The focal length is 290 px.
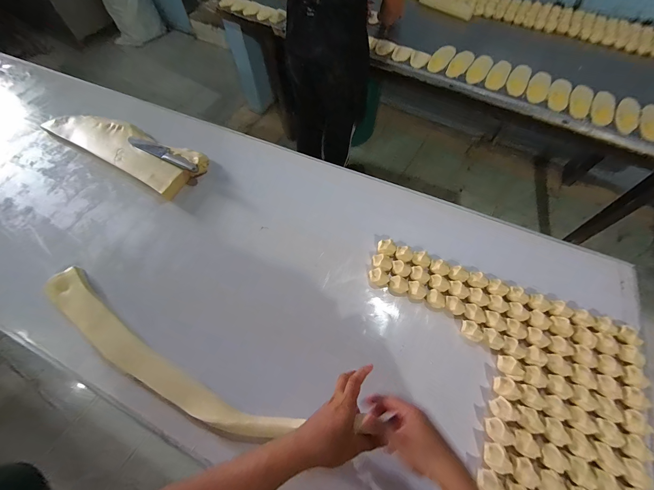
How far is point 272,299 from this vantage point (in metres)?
0.880

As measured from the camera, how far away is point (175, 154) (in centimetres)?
89.9

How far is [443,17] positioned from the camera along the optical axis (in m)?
1.413

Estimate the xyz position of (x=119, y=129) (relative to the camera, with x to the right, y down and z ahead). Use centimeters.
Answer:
(-69.5, -38.6, 97.0)

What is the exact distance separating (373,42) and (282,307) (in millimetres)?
1164

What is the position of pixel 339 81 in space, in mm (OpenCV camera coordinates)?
(59, -754, 1340)

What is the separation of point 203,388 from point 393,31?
1668 mm

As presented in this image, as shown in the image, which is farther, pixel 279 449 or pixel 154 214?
pixel 154 214

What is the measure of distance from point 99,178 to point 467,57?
1447mm

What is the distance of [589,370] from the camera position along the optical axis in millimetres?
584

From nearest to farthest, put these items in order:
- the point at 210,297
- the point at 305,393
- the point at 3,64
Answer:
the point at 210,297 < the point at 305,393 < the point at 3,64

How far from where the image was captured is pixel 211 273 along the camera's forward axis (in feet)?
2.657

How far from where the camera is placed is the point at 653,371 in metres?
1.332

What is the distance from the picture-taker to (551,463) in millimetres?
508

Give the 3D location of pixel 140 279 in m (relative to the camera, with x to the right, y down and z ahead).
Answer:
(-0.469, 0.087, 0.730)

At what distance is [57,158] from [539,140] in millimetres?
2502

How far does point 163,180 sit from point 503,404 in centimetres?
99.9

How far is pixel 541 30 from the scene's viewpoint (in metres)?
1.337

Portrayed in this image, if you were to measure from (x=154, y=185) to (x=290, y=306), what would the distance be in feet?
1.776

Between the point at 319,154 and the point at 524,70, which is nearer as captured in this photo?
the point at 524,70

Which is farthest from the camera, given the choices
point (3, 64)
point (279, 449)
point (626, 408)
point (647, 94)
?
point (3, 64)

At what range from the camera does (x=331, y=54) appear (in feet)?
4.035

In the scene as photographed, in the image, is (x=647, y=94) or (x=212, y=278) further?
(x=647, y=94)
